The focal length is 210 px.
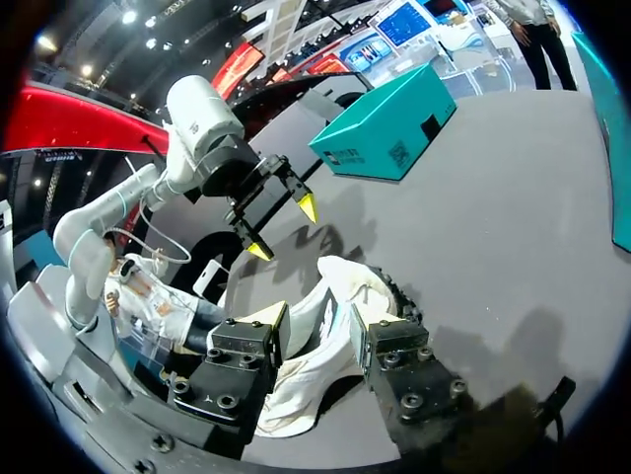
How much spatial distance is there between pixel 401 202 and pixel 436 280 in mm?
175

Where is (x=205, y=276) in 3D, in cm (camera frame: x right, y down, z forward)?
(-126.1, 54.3, 201.7)

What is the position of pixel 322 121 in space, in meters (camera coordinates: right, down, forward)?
(0.036, -1.389, 2.516)

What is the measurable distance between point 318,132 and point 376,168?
7.868ft

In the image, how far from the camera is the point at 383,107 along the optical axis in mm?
337

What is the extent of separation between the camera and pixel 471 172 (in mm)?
254

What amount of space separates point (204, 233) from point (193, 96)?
2.499m

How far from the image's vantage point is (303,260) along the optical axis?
47.2 cm

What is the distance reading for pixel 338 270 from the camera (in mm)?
170

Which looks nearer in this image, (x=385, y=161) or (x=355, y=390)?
(x=355, y=390)

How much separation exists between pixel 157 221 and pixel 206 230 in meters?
0.745

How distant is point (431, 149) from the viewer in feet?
1.231

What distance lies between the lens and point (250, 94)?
2.100 meters

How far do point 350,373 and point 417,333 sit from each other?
0.587 feet

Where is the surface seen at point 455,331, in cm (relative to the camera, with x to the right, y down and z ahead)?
(12.9, 9.9, 15.0)

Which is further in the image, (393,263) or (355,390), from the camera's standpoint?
(393,263)

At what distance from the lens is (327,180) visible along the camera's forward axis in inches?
28.96

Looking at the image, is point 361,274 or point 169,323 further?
point 169,323

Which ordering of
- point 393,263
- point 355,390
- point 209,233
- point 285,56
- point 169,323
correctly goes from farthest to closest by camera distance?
point 285,56, point 209,233, point 169,323, point 393,263, point 355,390

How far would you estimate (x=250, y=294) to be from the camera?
1.818 feet

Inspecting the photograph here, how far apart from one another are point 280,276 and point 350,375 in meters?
0.335

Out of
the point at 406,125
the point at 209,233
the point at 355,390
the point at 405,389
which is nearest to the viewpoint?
the point at 405,389

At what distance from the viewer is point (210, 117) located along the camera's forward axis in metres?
0.255
